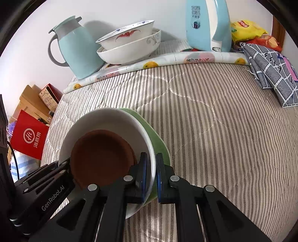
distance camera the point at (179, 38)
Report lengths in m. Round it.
I'd say 0.33m.
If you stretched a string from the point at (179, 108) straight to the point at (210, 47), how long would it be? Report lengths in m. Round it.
My estimate is 0.21m.
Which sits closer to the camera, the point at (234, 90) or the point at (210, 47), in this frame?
The point at (234, 90) is the nearer one.
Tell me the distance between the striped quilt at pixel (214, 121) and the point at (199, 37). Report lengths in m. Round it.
I'd say 0.24m.
